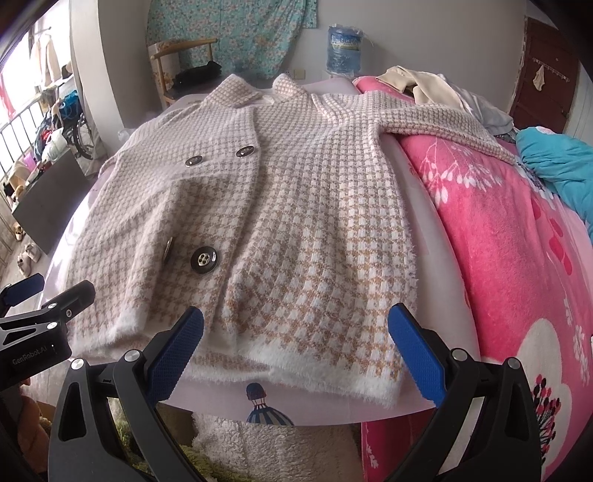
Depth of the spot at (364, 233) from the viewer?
~8.5 in
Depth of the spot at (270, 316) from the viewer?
~6.9 in
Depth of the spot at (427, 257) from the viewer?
~8.0 in
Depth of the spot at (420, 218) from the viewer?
~9.1 in
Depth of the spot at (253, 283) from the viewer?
~7.2 in
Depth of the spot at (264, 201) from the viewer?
~9.9 in
